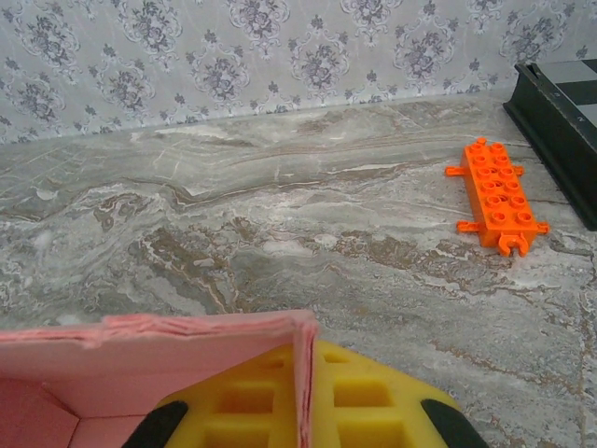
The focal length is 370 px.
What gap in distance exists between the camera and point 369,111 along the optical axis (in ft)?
1.302

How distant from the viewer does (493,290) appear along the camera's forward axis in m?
0.231

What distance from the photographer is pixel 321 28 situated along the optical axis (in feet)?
1.263

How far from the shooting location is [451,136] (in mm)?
348

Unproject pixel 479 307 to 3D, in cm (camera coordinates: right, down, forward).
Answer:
(11.1, 5.1, 22.4)

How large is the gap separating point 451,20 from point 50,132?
0.502m

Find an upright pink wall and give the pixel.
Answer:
(187,359)

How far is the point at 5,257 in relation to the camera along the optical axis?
1.009 ft

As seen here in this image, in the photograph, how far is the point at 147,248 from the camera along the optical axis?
294 millimetres

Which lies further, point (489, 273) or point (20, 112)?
point (20, 112)

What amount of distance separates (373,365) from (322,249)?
0.633ft

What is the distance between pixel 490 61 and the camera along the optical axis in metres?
0.408

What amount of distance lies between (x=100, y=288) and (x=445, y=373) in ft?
0.796

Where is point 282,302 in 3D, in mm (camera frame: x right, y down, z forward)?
(-12, 52, 244)

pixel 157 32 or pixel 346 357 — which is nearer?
pixel 346 357

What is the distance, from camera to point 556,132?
291 millimetres

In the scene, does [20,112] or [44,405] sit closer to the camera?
[44,405]

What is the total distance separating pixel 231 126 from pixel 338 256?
0.729 feet

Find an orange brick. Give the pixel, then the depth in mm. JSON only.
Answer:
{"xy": [495, 196], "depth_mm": 256}
